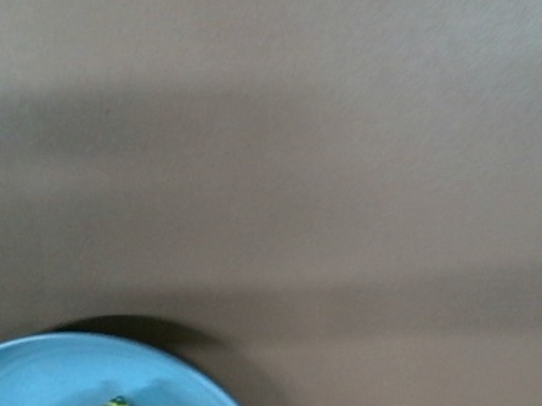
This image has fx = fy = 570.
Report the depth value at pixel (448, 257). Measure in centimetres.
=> 26.9 cm
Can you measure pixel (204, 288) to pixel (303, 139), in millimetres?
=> 86 mm
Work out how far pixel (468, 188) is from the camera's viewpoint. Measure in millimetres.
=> 262 mm
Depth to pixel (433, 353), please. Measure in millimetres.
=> 279 mm
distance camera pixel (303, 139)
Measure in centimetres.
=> 26.1 cm
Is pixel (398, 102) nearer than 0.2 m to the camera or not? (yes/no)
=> no
